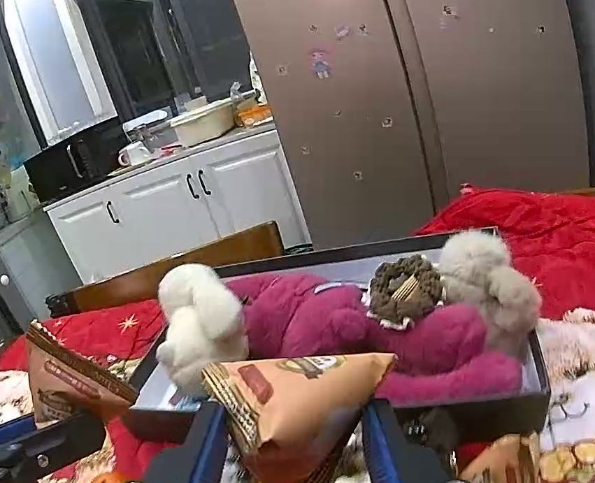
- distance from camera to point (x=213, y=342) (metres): 0.3
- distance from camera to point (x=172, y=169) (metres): 1.8
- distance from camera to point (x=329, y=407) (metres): 0.1
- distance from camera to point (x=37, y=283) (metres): 2.0
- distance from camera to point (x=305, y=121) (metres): 1.2
